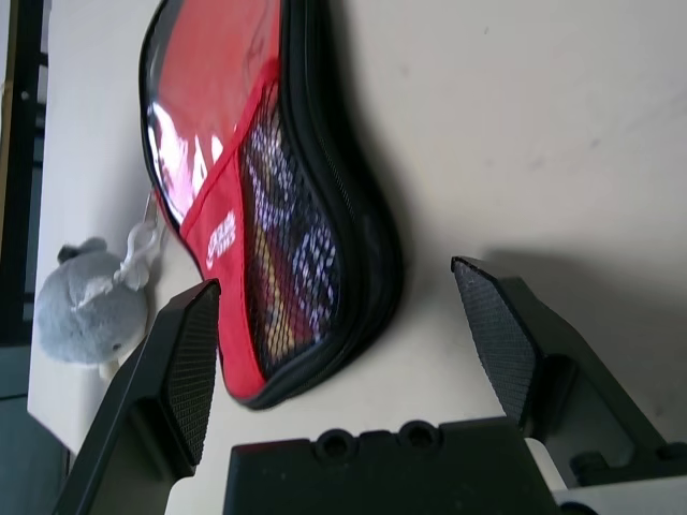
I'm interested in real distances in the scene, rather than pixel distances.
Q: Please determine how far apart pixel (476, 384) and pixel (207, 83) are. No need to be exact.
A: 21 centimeters
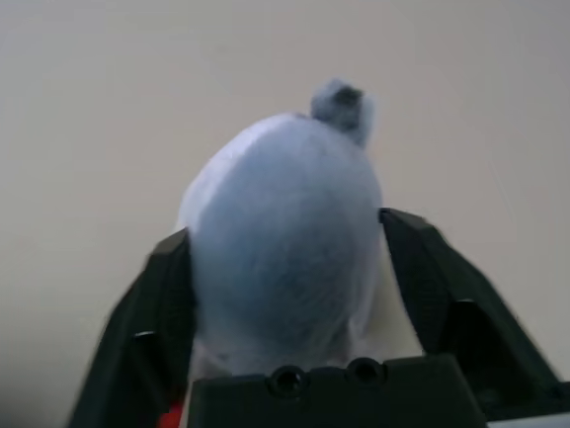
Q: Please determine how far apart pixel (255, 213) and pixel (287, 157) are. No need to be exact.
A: 2 centimeters
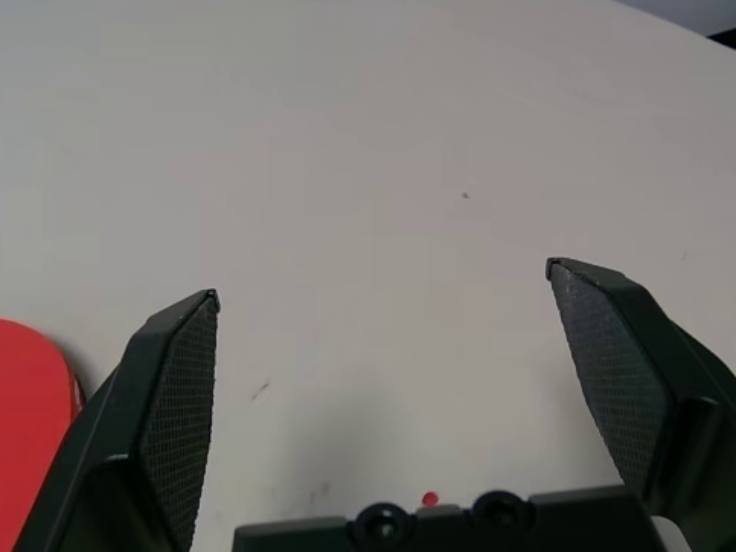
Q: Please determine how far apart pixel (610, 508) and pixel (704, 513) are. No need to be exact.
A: 3 centimeters
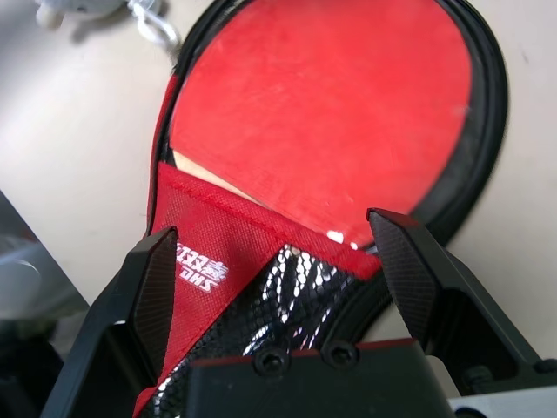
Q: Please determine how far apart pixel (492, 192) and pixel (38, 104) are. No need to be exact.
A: 27 centimeters
